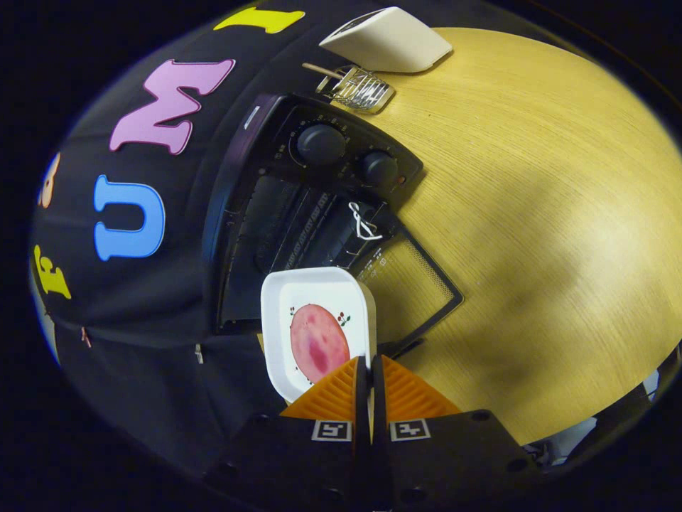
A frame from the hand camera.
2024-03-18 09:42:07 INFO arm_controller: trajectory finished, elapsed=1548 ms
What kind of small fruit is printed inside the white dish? Cherries
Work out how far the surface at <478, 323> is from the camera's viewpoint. roughly 8.0 inches
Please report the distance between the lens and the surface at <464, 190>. roughly 8.8 inches
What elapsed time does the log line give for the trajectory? 1548 ms
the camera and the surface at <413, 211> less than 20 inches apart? yes
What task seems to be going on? The gripper seems to be moving a dish of food into or out of a toaster oven.
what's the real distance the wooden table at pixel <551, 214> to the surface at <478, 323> roughly 5.9 inches
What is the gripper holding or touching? The edge of a white dish
